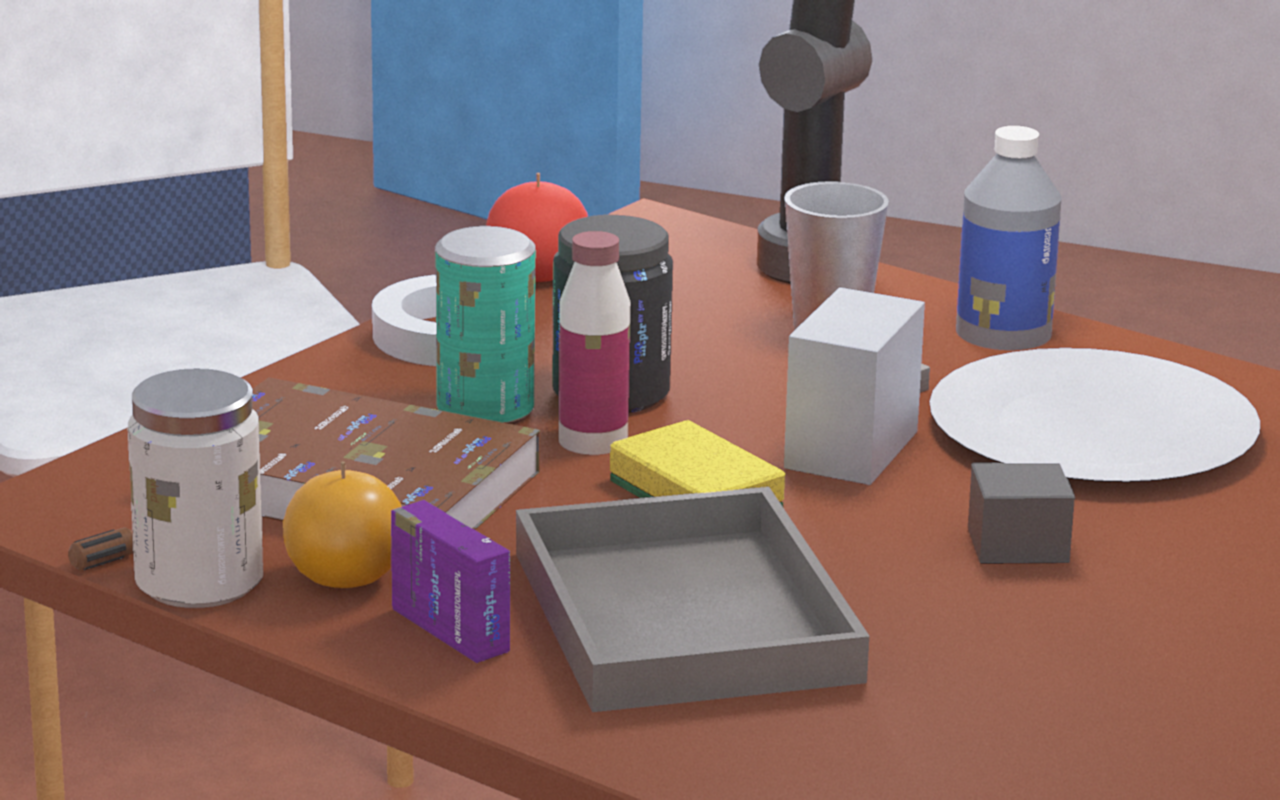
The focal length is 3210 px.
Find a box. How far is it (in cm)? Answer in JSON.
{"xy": [451, 580], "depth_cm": 184.3}
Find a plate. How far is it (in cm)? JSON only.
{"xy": [1095, 413], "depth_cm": 217.9}
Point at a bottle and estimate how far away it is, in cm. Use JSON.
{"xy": [594, 348], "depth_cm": 208.2}
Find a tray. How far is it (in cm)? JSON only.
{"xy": [688, 599], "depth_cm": 191.6}
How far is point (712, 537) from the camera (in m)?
1.994
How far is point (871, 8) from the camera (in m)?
4.991
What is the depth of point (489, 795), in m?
3.439
